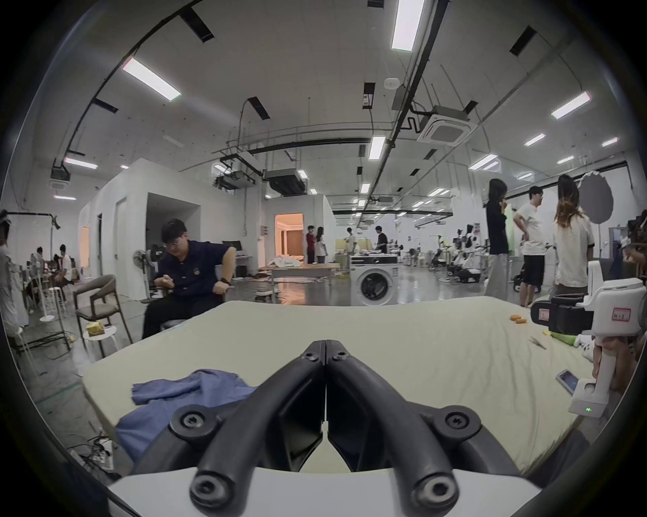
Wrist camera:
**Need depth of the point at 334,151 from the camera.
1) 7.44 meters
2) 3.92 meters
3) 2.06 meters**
1)

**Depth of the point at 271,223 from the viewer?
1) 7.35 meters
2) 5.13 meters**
1)

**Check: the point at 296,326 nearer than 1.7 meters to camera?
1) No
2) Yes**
2)

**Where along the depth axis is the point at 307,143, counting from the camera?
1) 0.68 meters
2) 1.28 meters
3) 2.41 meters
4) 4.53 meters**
4)

